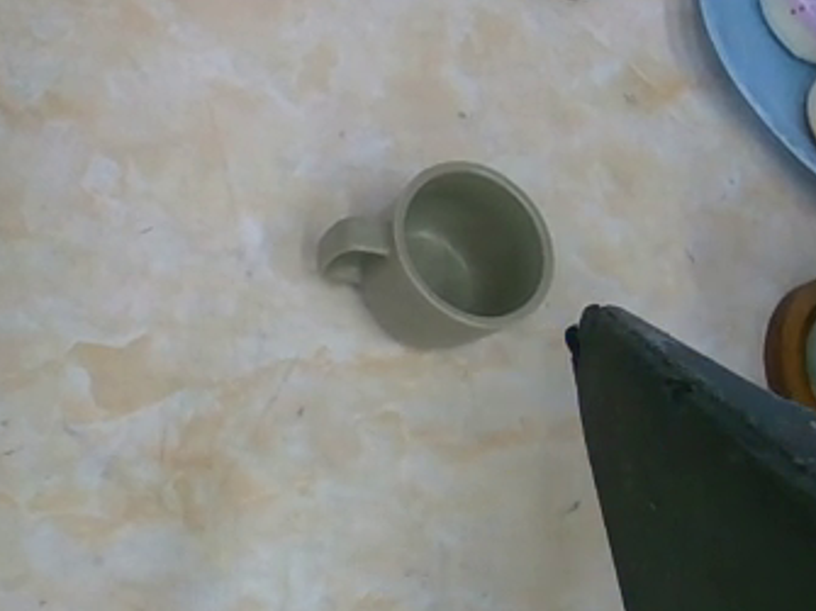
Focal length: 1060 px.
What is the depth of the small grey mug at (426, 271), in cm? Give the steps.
True size ≈ 7.6 cm
Edges: (367, 307), (534, 207)
Size in the image = √((534 - 367)² + (307 - 207)²) = 195 px
Distance = focal length · true size / size in the image = 1060 · 7.6 / 195 = 41.3 cm
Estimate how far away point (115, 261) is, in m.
0.401
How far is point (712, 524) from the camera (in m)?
0.103
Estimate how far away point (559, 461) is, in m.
0.431
